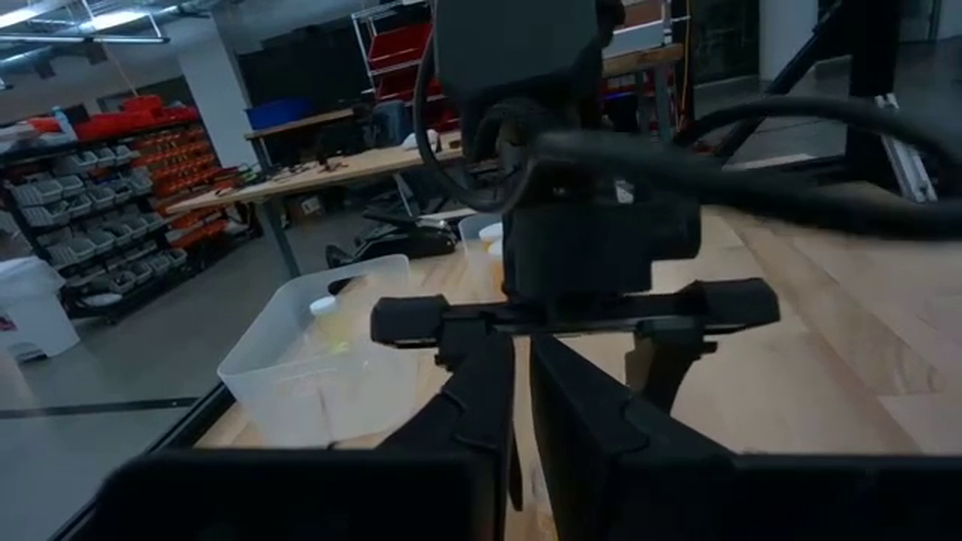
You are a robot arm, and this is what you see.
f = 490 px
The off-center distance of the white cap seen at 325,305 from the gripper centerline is 17.2 cm left.
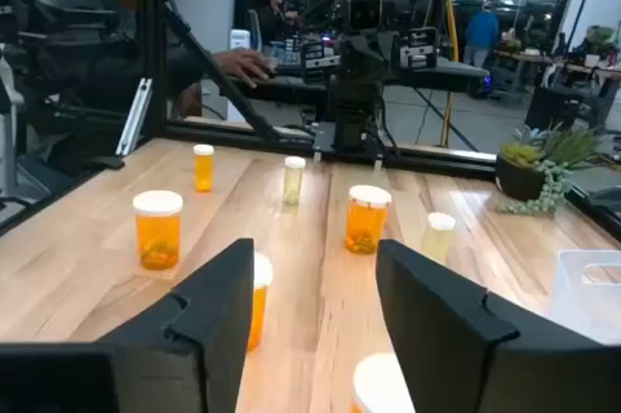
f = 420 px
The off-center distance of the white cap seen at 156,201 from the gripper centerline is 12.7 cm left.
